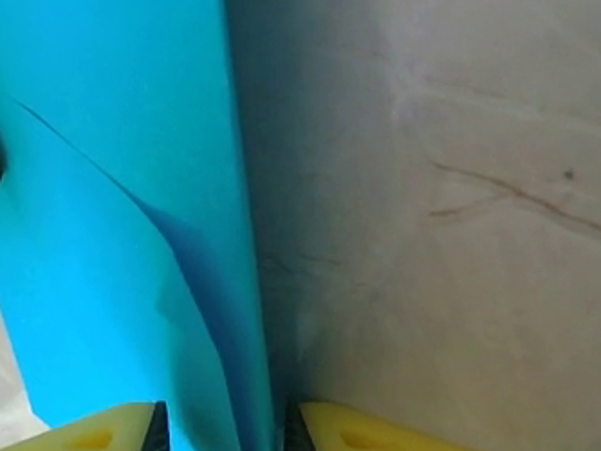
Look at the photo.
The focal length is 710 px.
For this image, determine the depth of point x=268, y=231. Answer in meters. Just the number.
0.083
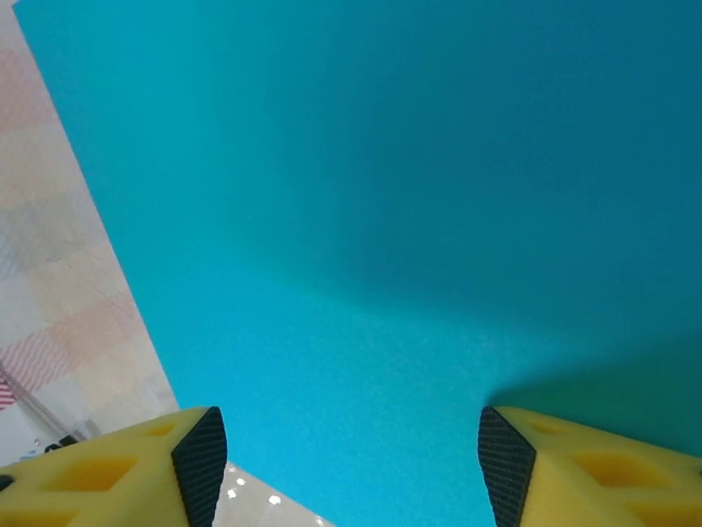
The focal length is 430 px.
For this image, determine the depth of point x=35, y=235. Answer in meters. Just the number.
0.232
